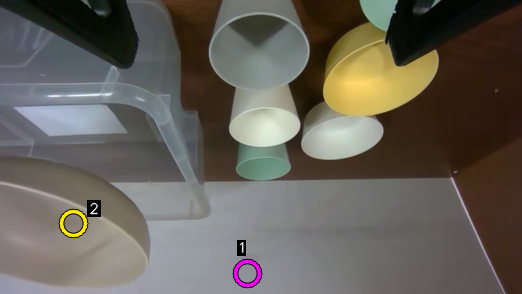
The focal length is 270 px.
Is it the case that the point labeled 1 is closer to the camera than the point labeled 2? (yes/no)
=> No.
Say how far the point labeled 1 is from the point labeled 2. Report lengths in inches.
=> Around 13.6 inches.
